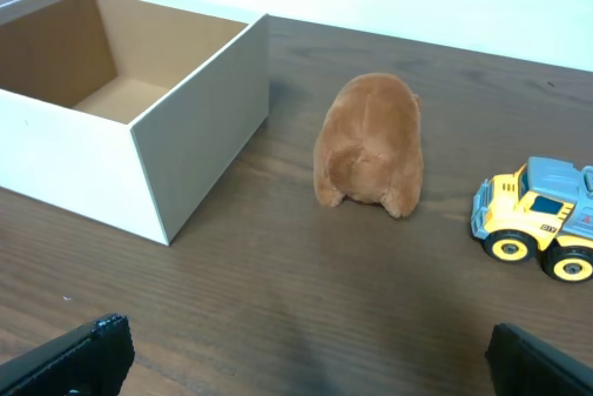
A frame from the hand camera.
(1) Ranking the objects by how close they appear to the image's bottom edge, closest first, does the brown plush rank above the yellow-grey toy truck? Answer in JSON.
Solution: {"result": "no"}
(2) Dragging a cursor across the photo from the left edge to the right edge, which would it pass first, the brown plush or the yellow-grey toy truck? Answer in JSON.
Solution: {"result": "the brown plush"}
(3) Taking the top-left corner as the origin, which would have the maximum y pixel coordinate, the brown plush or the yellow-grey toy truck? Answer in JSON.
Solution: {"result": "the yellow-grey toy truck"}
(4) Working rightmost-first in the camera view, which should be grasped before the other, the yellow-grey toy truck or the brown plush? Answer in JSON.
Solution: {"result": "the yellow-grey toy truck"}
